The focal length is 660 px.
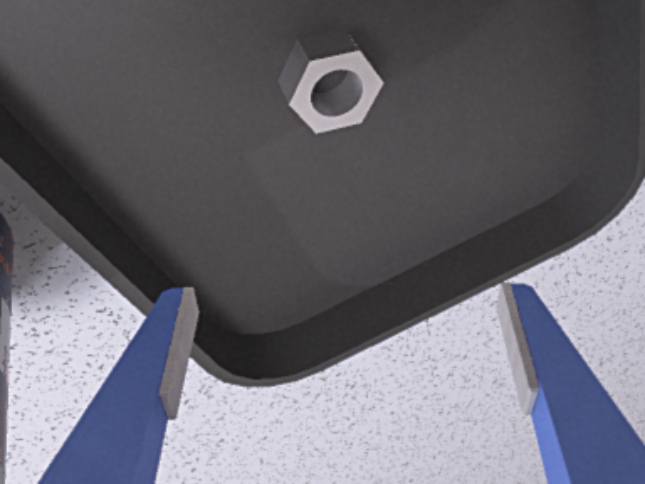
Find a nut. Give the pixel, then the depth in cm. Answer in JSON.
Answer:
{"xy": [338, 99], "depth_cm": 25.9}

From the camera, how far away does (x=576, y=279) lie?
16.89 inches

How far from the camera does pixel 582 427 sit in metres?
0.104

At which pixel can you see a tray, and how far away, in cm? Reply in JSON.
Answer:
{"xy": [187, 14], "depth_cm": 22.5}

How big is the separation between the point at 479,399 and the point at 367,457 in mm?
98

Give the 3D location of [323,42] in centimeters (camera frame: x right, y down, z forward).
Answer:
(0.0, -7.3, 24.0)

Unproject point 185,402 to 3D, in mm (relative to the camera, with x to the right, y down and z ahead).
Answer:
(-80, 93, 392)

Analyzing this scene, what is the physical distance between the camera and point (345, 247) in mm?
334

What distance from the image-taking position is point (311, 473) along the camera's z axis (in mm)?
508

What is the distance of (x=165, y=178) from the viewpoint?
0.888ft

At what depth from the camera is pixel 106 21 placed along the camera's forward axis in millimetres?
218

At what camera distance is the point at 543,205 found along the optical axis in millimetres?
355

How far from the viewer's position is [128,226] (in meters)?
0.282
